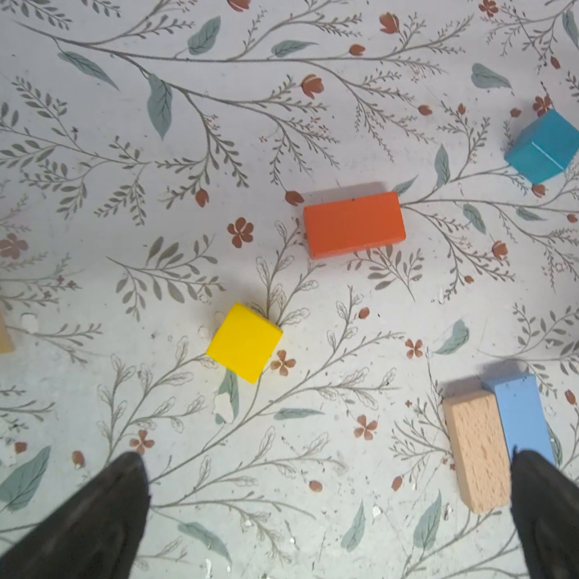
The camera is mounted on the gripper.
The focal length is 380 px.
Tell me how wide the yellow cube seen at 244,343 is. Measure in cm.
approx. 3.0 centimetres
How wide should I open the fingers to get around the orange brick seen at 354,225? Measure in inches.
approx. 1.2 inches
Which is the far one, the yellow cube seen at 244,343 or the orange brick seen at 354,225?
the orange brick
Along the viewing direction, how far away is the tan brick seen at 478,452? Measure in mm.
approx. 226 millimetres
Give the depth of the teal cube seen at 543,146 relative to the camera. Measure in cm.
approx. 24.5 centimetres
